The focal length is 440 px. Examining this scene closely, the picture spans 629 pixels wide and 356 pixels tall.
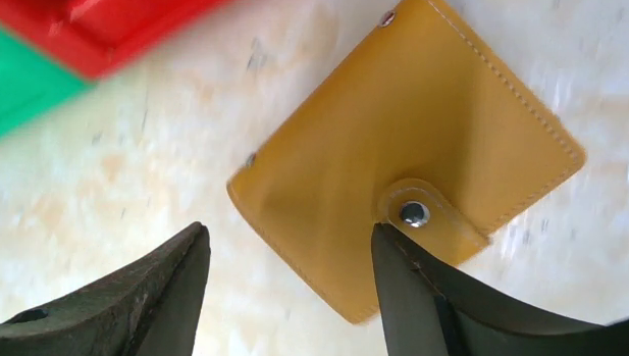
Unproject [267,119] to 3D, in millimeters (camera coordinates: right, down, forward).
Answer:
(-19, -23, 177)

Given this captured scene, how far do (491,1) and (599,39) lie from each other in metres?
0.036

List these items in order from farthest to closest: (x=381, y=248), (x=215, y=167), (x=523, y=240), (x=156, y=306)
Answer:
(x=215, y=167) → (x=523, y=240) → (x=381, y=248) → (x=156, y=306)

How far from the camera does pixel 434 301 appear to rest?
85 mm

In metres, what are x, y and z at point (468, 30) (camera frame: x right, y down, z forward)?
(0.047, -0.045, 0.134)

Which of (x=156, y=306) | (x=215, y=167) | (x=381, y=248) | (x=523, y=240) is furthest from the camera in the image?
(x=215, y=167)

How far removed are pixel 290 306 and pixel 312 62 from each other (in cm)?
10.7

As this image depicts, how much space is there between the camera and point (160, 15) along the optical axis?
0.139m

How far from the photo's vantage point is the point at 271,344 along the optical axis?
0.207 meters

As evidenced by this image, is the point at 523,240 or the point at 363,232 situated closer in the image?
the point at 363,232

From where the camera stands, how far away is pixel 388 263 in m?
0.124

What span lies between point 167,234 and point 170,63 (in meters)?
0.077

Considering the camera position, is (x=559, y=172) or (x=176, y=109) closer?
(x=559, y=172)

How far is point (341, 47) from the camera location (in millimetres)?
162

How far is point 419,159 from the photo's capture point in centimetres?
13.6

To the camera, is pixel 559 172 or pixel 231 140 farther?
pixel 231 140

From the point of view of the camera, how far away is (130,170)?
0.199 m

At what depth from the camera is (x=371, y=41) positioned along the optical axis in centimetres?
13.8

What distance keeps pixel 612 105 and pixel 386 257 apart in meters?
0.093

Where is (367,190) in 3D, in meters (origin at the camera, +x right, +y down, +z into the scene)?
(0.017, 0.004, 0.140)

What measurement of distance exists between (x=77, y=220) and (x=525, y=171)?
0.652ft

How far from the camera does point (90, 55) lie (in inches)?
5.65

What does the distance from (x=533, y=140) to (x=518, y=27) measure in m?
0.040
